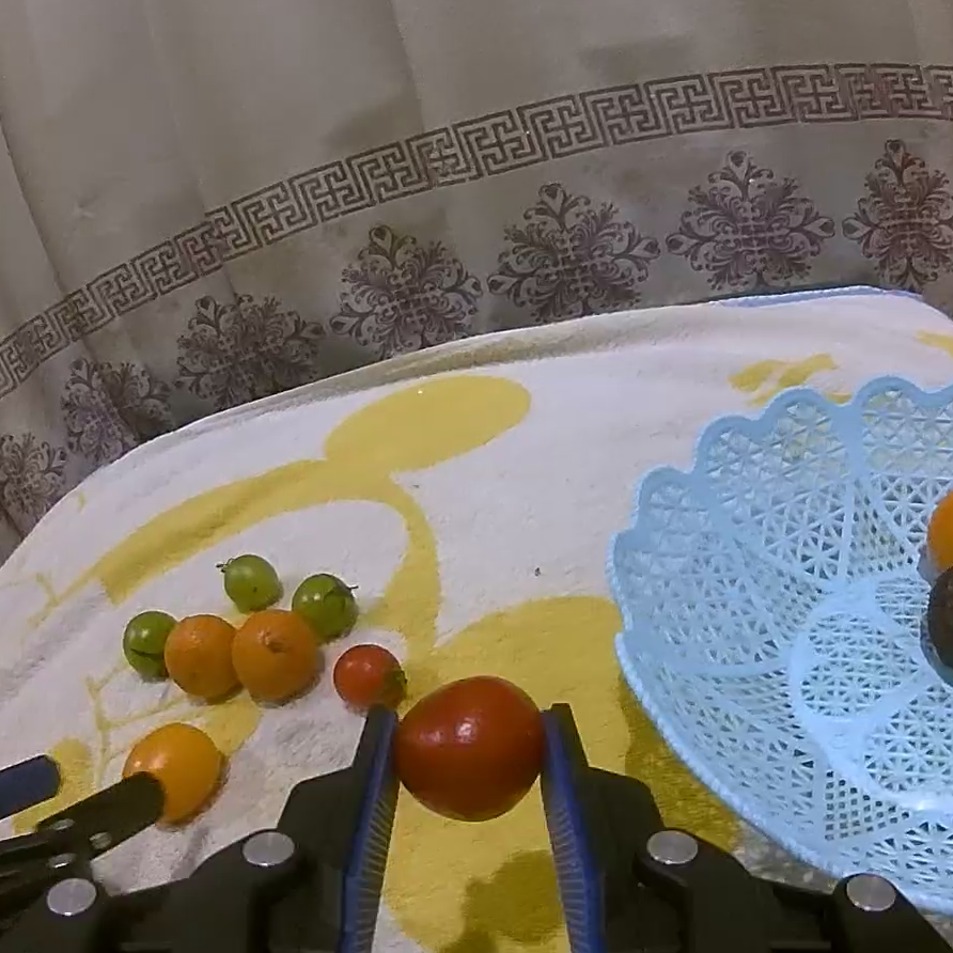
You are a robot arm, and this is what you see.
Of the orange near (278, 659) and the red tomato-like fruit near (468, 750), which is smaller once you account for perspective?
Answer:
The red tomato-like fruit
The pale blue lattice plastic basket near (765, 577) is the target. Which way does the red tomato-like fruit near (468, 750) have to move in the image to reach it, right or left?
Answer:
Right
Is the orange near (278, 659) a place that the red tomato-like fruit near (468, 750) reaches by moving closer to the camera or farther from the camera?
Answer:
Farther
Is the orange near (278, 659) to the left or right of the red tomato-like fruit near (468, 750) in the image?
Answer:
Left
